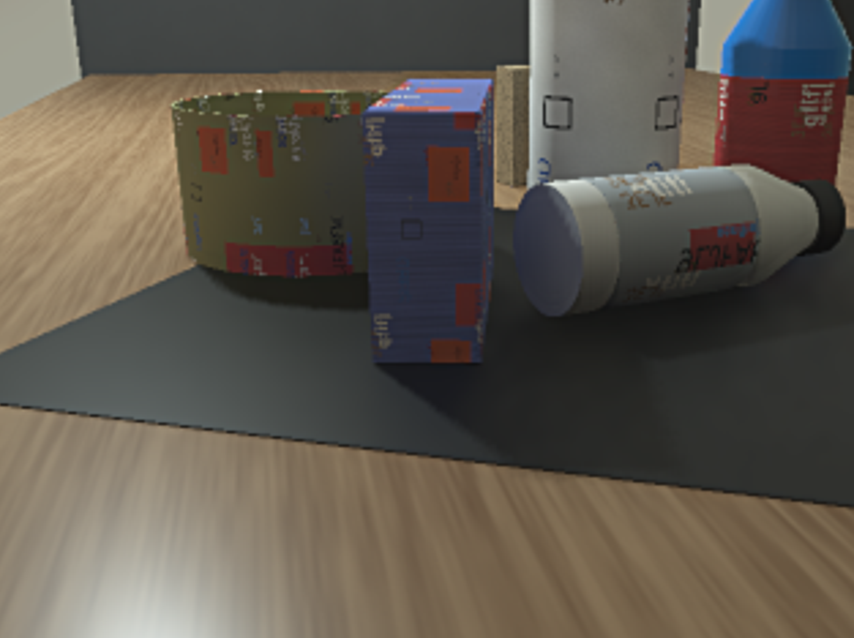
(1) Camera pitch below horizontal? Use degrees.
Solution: about 17°
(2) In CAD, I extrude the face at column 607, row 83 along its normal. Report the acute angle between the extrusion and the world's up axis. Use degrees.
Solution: about 90°
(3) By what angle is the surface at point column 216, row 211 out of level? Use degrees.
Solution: about 90°
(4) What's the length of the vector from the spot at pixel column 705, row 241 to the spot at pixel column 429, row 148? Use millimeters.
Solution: about 117 millimetres
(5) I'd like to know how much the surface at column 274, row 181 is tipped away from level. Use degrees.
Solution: about 90°
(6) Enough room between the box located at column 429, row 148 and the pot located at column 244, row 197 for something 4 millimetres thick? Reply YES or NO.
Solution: YES
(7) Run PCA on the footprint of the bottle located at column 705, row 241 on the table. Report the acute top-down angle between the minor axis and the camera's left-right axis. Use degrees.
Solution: about 65°
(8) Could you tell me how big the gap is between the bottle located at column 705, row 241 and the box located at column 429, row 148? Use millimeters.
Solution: about 9 millimetres
